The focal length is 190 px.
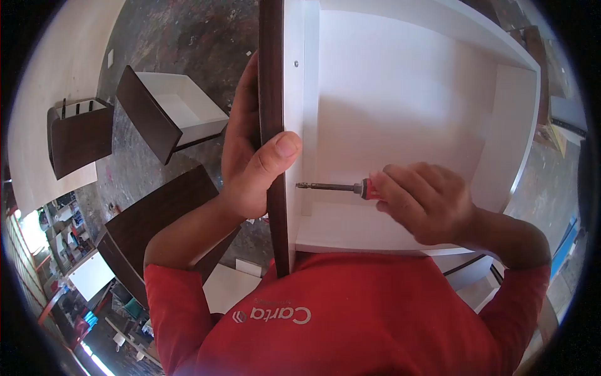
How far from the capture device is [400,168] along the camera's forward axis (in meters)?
0.184

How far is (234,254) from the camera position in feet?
3.609

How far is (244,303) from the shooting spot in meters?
0.199

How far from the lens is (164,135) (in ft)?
1.485

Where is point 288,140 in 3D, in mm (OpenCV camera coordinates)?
(-7, -29, 130)

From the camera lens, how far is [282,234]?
0.193 meters

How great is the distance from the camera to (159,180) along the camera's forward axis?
103.7 cm

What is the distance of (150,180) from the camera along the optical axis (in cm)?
105.5

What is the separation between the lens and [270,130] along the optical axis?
13.5cm

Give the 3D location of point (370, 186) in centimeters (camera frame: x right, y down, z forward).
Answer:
(7.7, 0.4, 19.6)

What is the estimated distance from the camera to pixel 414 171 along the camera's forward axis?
0.557 feet
